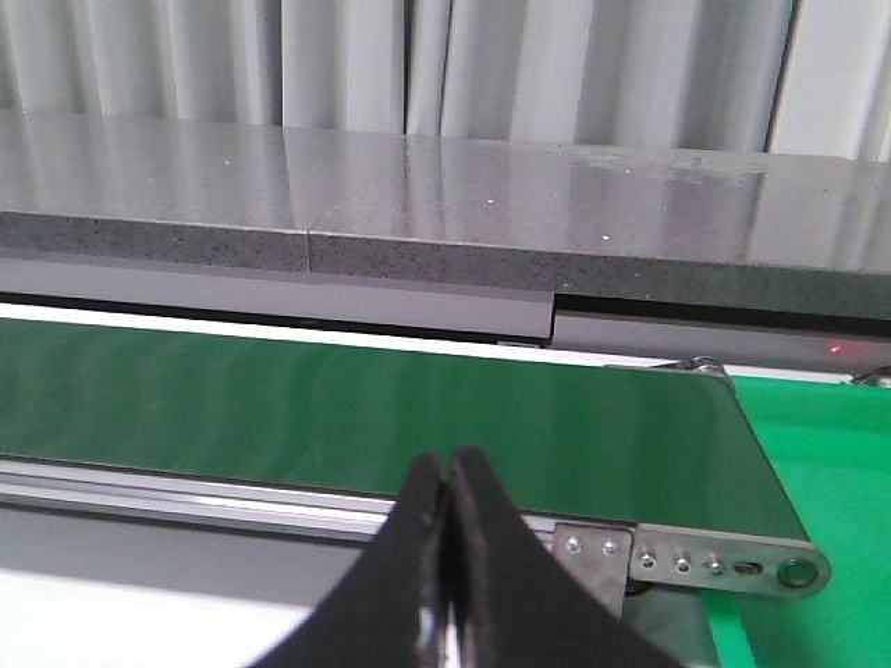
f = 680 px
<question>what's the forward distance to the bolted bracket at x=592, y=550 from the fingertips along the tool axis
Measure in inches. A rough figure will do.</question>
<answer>6 in</answer>
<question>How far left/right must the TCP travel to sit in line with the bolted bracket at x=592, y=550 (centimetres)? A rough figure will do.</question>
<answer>6 cm to the right</answer>
